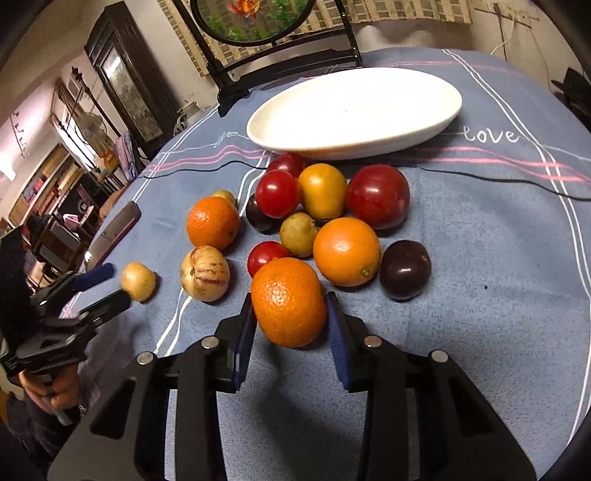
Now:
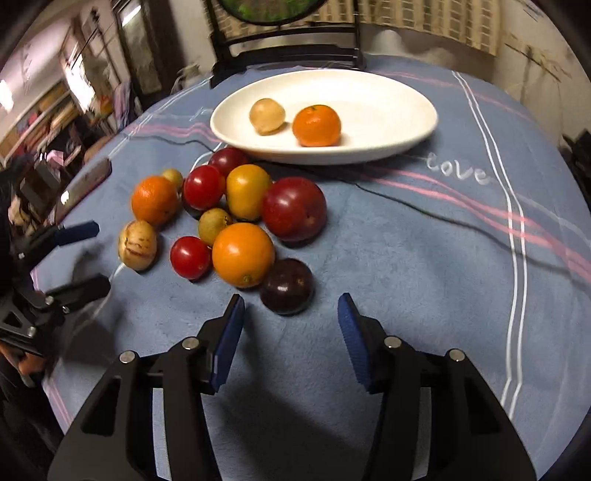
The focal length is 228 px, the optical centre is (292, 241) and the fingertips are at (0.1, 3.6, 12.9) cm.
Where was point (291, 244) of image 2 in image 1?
[384, 231]
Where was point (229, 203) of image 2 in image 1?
[308, 205]
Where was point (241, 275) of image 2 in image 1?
[359, 270]
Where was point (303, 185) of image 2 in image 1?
[386, 171]
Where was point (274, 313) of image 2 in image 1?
[396, 301]
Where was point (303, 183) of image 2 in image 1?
[385, 169]
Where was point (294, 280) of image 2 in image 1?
[418, 257]
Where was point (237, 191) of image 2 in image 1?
[316, 191]
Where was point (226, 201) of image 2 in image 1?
[302, 205]
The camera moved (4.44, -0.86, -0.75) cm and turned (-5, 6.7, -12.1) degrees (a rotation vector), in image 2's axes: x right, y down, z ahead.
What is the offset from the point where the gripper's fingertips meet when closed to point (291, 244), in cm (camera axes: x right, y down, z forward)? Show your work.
Same point in image 1: (384, 231)
Lens distortion: too large to triangulate
Depth by eye ≈ 15.2 cm
Right of the camera = (x - centre x) · depth / focal length = (291 - 292) · 15.2 / 228 = -0.1 cm
Down from the camera = (y - centre y) · depth / focal length = (244 - 241) · 15.2 / 228 = 0.2 cm
Offset = (right, down, depth) - fingertips = (-0.1, 0.2, 15.2) - (0.1, 3.6, 12.9) = (-0.2, -3.4, 2.3) cm
Would the fingertips close on that exact spot? no
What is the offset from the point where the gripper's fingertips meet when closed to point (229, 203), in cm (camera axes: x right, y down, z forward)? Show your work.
Same point in image 1: (308, 205)
Lens distortion: small
With the camera's turn undone = (308, 205) rotated by (5, -6.7, 12.1) degrees = (291, 186)
Parallax in x = 291 - 229 = 62 px
Pixels from centre = 291 - 292 = -1 px
Depth = (focal length · move right - pixels from centre · move ahead) / parallax = (228 · 4.44 - (-1) · (-0.75)) / 62 = (1012.32 - 0.75) / 62 = 1011.57 / 62 = 16.3 cm
Right of the camera ≈ -4.7 cm
Down from the camera ≈ -2.8 cm
Offset = (right, down, depth) - fingertips = (-4.7, -2.8, 16.3) - (0.1, 3.6, 12.9) = (-4.8, -6.4, 3.4) cm
Would the fingertips close on that exact spot? no
